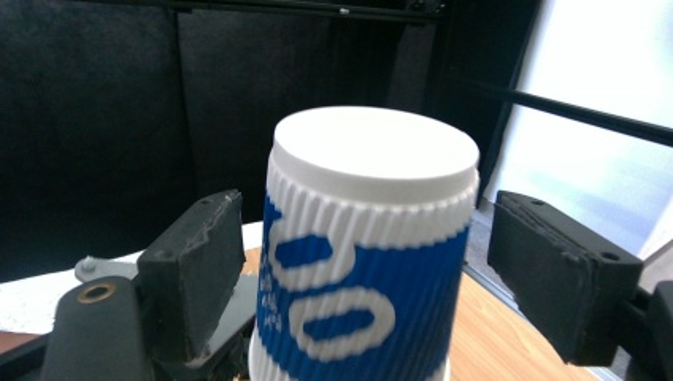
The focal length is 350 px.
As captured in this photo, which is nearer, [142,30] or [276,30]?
[142,30]

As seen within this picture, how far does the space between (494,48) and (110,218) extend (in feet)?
5.218

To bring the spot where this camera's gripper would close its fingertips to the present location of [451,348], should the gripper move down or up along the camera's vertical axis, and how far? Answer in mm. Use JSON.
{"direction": "down", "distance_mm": 210}

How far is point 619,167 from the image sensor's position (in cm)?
137.8

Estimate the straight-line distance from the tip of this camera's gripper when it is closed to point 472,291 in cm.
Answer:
52.7

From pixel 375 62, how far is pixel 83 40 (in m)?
0.965

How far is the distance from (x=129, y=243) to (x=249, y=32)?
0.866 m

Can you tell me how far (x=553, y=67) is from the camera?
1447mm

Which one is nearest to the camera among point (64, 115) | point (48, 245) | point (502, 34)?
point (64, 115)

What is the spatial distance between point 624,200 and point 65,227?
208.3 cm

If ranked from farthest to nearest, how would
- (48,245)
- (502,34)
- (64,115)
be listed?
(502,34) > (48,245) > (64,115)

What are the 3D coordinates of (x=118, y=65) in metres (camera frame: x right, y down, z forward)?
(-0.642, -0.367, 1.011)

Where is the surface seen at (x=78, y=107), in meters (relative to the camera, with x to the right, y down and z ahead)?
(-0.752, -0.242, 1.000)

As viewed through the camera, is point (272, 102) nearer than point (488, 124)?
Yes

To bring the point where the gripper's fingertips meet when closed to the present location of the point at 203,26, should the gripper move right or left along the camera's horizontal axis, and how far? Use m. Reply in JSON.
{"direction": "left", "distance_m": 0.422}

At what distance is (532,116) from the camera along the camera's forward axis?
1.598 meters

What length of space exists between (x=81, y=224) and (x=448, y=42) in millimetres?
1495

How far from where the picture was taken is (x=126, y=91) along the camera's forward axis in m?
1.049

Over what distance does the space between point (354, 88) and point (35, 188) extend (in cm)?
112.9

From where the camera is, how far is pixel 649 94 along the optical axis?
1252mm

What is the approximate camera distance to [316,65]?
129.1 centimetres

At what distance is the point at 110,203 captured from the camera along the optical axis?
116.4cm

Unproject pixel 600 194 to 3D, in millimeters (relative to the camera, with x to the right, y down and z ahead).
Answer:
(1126, 19, 1454)

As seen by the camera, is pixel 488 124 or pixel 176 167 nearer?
pixel 176 167

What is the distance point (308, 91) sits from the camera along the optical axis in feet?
4.350

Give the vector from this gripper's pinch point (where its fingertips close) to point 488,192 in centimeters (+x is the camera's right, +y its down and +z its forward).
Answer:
(82.1, 0.9, 176.5)

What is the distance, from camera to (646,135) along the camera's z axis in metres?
0.897
